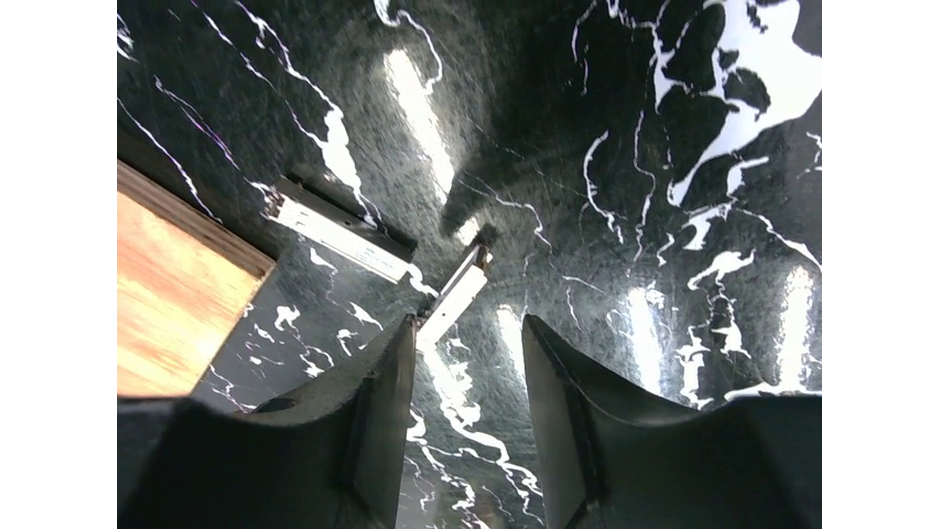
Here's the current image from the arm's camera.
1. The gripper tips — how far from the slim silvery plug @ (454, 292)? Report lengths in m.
0.021 m
